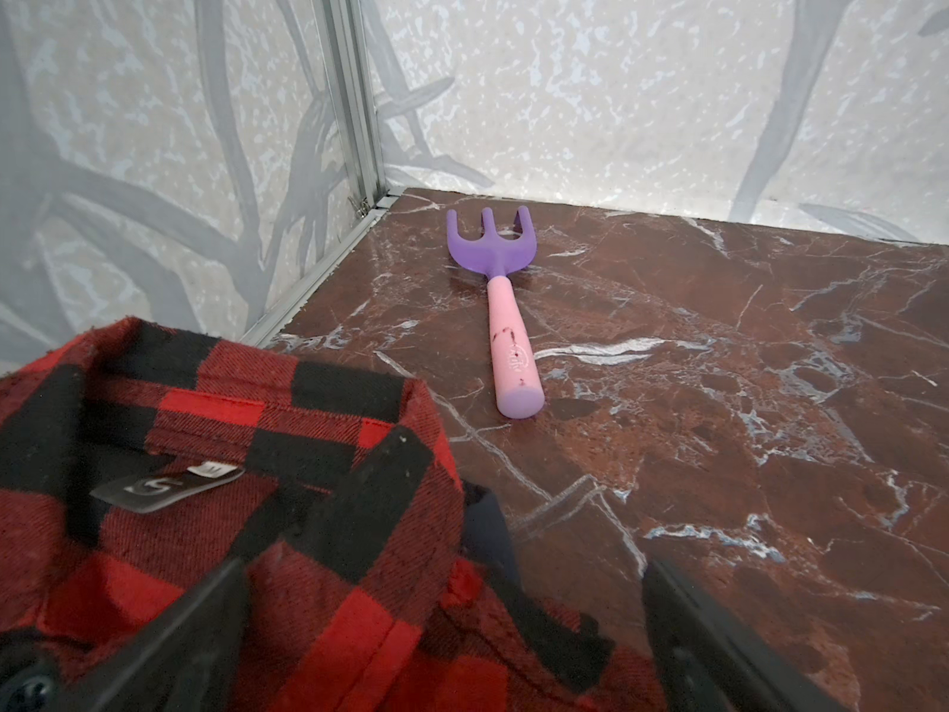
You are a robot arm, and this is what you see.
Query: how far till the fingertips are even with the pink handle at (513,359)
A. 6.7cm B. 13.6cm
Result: B
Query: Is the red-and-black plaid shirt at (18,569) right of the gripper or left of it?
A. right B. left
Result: B
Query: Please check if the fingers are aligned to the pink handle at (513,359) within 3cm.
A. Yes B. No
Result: B
